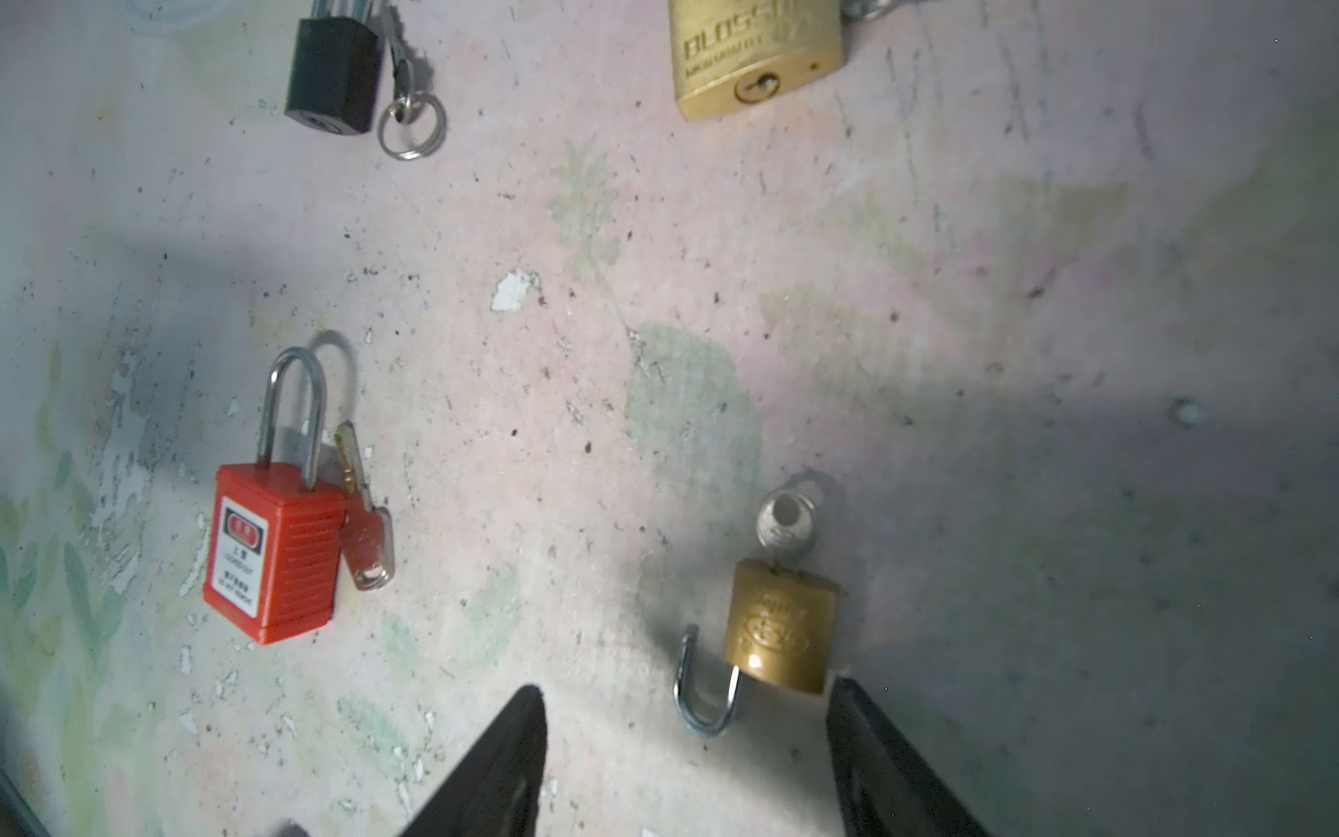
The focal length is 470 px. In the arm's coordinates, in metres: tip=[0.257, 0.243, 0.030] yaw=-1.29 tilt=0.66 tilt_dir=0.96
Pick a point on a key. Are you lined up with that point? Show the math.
Key: at (783, 524)
Going straight down, the gripper lands at: (707, 673)
Error right in the picture: about 0.019 m
Error up in the picture: about 0.034 m
Picture right, in the arm's axes = (cos(yaw), sin(yaw)) = (cos(-1.29), sin(-1.29)) = (0.277, -0.961)
Picture up, in the arm's axes = (-sin(yaw), cos(yaw)) = (0.961, 0.277)
Move = error right * picture right + error up * picture up = 0.019 * (0.277, -0.961) + 0.034 * (0.961, 0.277) = (0.038, -0.009) m
New position = tip + move = (0.257, 0.243) + (0.038, -0.009) = (0.295, 0.234) m
Length of the move = sqrt(0.038^2 + (-0.009)^2) = 0.039 m
Lined up (within 0.02 m)? 0.039 >= 0.02, so no
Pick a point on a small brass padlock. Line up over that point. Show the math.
Small brass padlock: at (783, 626)
Going straight down, the gripper lands at: (707, 673)
Error right in the picture: about 0.020 m
Error up in the picture: about 0.015 m
Picture right, in the arm's axes = (cos(yaw), sin(yaw)) = (cos(-1.29), sin(-1.29)) = (0.277, -0.961)
Picture up, in the arm's axes = (-sin(yaw), cos(yaw)) = (0.961, 0.277)
Move = error right * picture right + error up * picture up = 0.020 * (0.277, -0.961) + 0.015 * (0.961, 0.277) = (0.020, -0.015) m
New position = tip + move = (0.257, 0.243) + (0.020, -0.015) = (0.277, 0.228) m
Length of the move = sqrt(0.020^2 + (-0.015)^2) = 0.025 m
Lined up before moving (within 0.02 m)? 0.025 >= 0.02, so no
